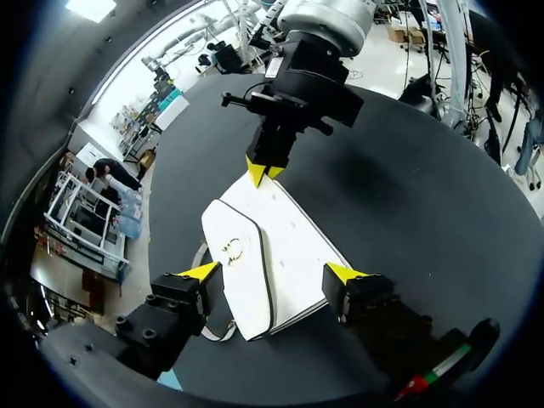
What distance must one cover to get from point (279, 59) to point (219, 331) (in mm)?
359

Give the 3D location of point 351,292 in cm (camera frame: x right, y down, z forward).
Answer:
(3.5, 4.0, 6.7)

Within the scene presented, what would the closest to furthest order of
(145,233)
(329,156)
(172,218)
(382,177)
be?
(382,177), (329,156), (172,218), (145,233)

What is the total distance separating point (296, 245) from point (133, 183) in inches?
172.24

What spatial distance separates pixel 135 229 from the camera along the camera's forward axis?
2.426m

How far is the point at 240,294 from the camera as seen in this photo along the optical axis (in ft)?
0.560

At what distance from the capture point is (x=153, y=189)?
0.623 metres

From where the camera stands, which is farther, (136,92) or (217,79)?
(136,92)

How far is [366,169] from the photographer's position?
22.6 cm

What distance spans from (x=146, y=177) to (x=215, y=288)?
499.2cm

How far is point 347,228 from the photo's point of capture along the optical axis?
20.4 centimetres

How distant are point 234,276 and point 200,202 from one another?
246 millimetres

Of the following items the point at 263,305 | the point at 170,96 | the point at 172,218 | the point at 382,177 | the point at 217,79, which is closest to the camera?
the point at 263,305

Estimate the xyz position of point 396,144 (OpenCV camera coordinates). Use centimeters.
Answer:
(18.9, -8.8, 21.5)

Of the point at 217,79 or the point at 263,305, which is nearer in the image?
the point at 263,305

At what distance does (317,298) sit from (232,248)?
0.372 ft

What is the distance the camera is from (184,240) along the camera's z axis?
13.96 inches

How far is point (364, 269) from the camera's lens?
0.561 feet

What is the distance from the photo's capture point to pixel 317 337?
0.512 feet

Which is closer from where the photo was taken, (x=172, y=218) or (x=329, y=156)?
(x=329, y=156)

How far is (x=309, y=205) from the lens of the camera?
9.68 inches

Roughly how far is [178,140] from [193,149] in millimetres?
278

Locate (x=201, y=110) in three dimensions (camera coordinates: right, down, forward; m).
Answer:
(-0.371, -0.487, 0.814)
